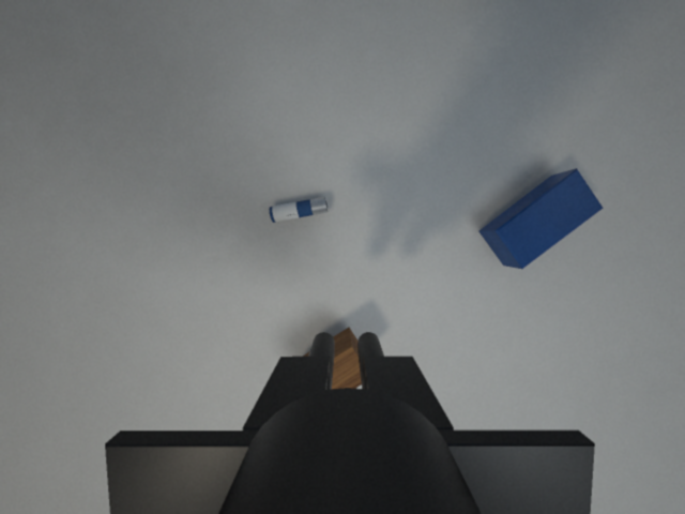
| camera-to-block at [541, 218] distance (millimetres) | 220 |
| the battery at [298, 209] / the block at [541, 218] distance (millimetres) | 204 |
| the battery at [298, 209] camera range (millimetres) | 229 |
| point [429, 162] depth (from camera) (millimetres) | 242 |
| closer: point [314, 147] or point [345, 486] | point [345, 486] |
| camera-to-point [110, 394] distance (millimetres) | 254 |
| line length point [345, 486] to point [429, 162] (millimetres) | 249 |
| viewer distance to point [211, 197] (millimetres) | 241 |
